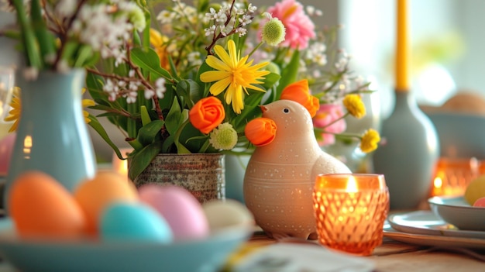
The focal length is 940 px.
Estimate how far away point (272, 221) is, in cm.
98.1
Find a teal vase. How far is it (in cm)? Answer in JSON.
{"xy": [52, 131], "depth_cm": 79.9}
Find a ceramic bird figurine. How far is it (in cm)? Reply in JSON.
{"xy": [287, 173], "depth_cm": 97.5}
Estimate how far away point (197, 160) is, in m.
0.981
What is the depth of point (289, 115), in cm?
98.7
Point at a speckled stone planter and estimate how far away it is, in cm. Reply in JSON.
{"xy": [188, 173], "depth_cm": 97.7}
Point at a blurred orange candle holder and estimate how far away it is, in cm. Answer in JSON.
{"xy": [351, 211], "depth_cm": 89.2}
